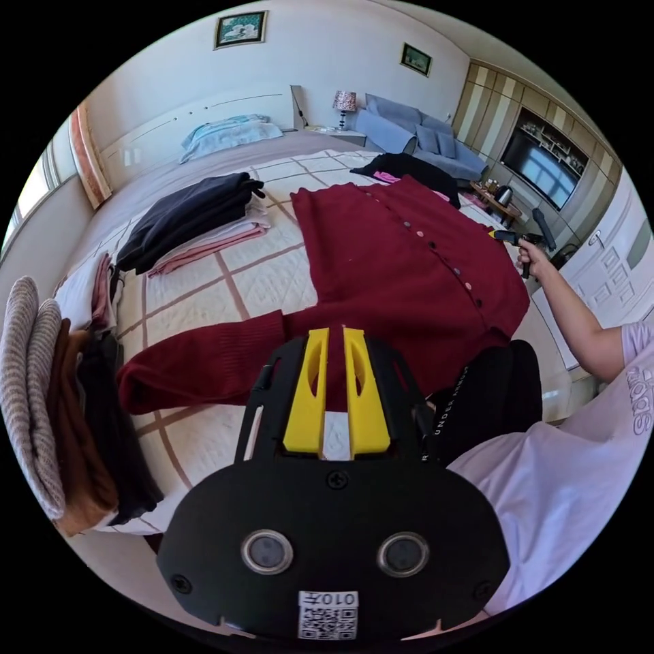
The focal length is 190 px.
What distance separates pixel x=348, y=246 from the camera (m)? 0.313
What distance separates pixel x=226, y=195 from pixel x=325, y=295 (m)? 0.240
Could you work out the distance between pixel x=348, y=246 and pixel x=191, y=441 (m)? 0.373
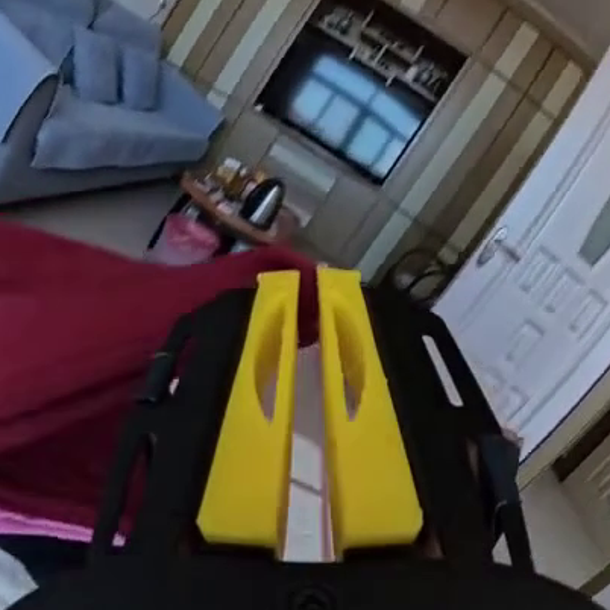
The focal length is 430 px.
What distance separates pixel x=503, y=260 from the camera (m)? 1.635
What distance separates pixel x=550, y=328 from pixel x=460, y=97 (m)? 2.119
Could you work out the distance between pixel x=434, y=498 and pixel x=234, y=187 (m)? 1.962
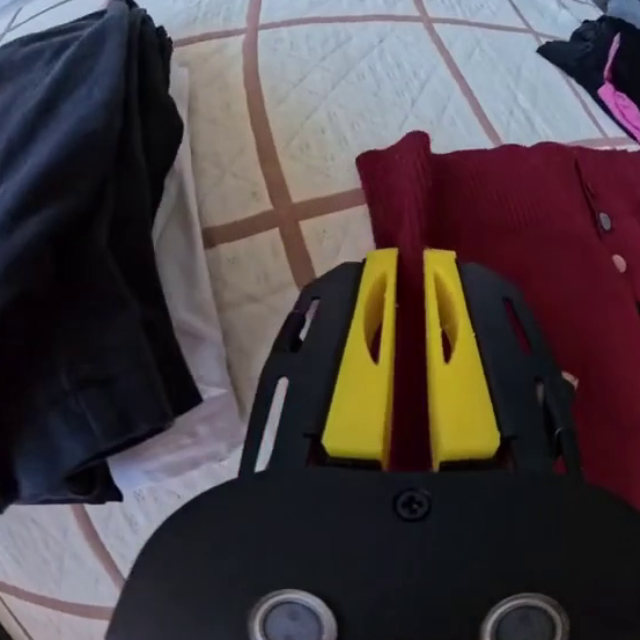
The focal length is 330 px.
What distance separates pixel x=498, y=122 from the camera (m)? 0.202
What distance separates pixel x=582, y=170 from pixel x=243, y=13 (m)? 0.334
Could you work out the distance between pixel x=499, y=124 and pixel x=307, y=78 (m)? 0.159
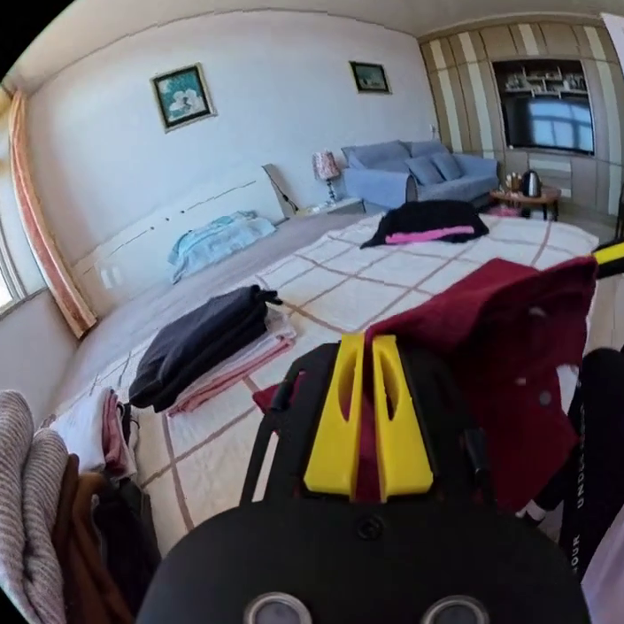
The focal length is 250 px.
What distance separates pixel x=464, y=125 from the camera (m)? 2.491
What distance separates pixel x=548, y=155 from pixel x=406, y=234 (m)? 3.208
Could you work out the distance between pixel x=234, y=157 and pixel x=464, y=125 (m)? 3.059
